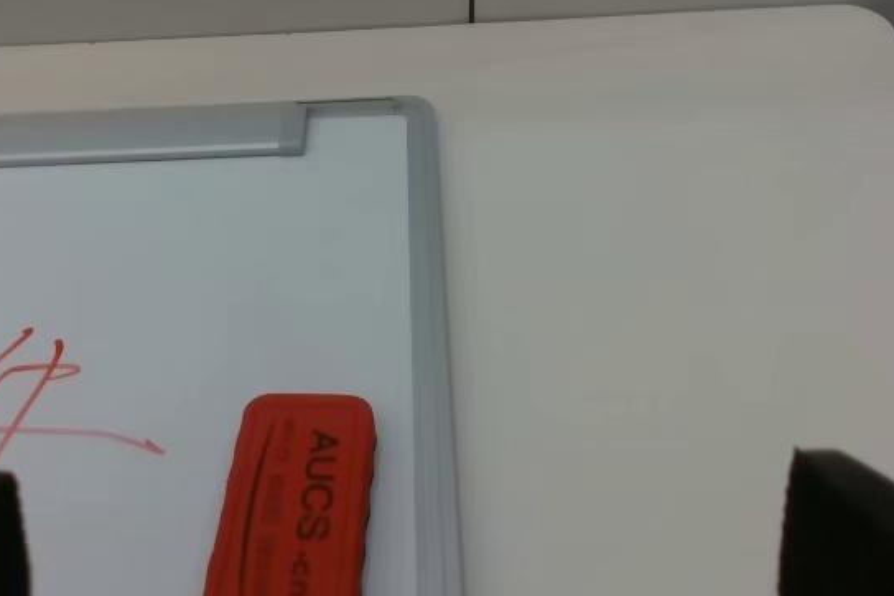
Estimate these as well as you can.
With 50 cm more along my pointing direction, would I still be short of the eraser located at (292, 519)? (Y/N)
N

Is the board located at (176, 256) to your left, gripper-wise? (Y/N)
Y

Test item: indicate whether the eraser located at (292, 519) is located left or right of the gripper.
The eraser located at (292, 519)? left.

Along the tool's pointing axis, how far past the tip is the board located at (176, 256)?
The board located at (176, 256) is 0.383 m ahead.

